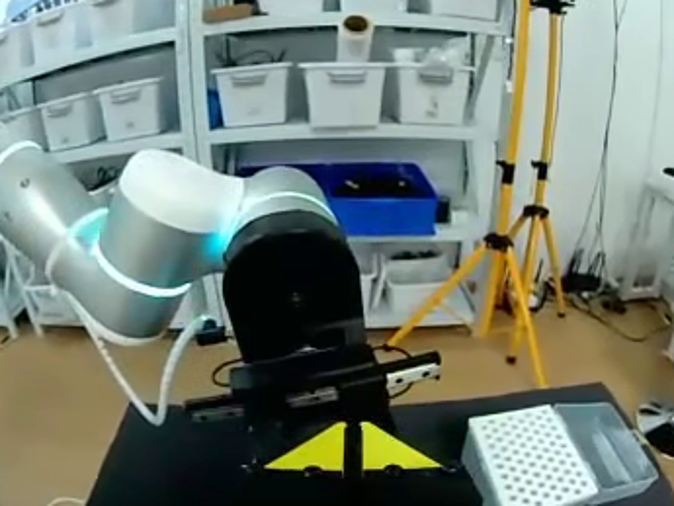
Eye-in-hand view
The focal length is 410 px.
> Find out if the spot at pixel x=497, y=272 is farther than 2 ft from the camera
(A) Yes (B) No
(A) Yes
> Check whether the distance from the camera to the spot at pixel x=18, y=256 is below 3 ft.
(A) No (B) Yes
(A) No
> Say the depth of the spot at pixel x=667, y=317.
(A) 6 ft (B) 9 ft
(A) 6 ft
